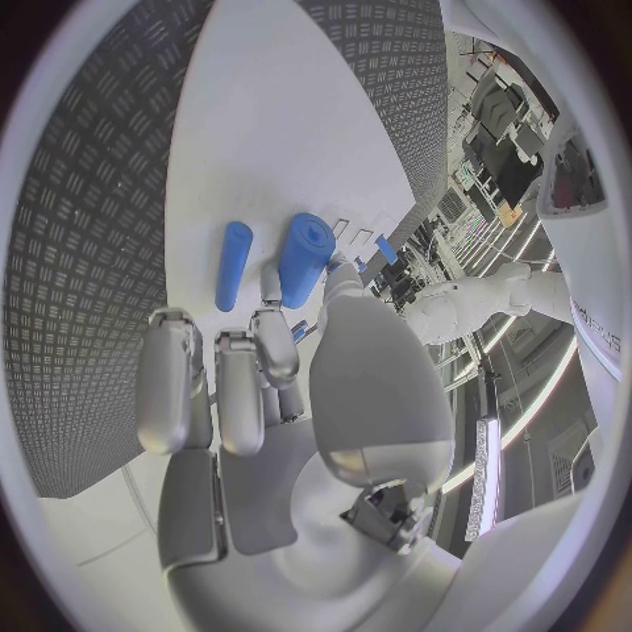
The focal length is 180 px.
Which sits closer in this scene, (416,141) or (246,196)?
(246,196)

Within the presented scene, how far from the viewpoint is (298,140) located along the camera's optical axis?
0.233ft

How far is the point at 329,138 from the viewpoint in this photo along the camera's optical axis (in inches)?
3.19

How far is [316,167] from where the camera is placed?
9.3 centimetres

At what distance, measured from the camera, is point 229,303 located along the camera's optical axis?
0.351 feet

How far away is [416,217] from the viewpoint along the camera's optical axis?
42.1 centimetres

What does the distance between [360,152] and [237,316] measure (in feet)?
0.496

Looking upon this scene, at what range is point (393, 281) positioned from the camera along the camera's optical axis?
64.81 inches

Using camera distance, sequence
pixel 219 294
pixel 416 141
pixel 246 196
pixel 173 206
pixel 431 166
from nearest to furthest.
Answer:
pixel 173 206 → pixel 246 196 → pixel 219 294 → pixel 416 141 → pixel 431 166

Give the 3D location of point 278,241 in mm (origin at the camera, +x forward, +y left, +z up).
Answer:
(122, 23, 42)

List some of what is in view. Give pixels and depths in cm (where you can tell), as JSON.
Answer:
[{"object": "thin blue peg", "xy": [233, 263], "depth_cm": 8.5}, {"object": "blue roller", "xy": [304, 258]}]

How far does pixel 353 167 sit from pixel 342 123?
0.038 m

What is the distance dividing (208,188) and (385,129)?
0.128 m

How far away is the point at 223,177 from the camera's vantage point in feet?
0.202

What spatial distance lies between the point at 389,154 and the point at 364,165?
0.036 metres

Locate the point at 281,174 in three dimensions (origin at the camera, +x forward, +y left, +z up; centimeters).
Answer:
(8.1, 1.5, 5.9)

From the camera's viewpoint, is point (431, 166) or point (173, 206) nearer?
point (173, 206)

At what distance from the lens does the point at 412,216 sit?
0.375 metres
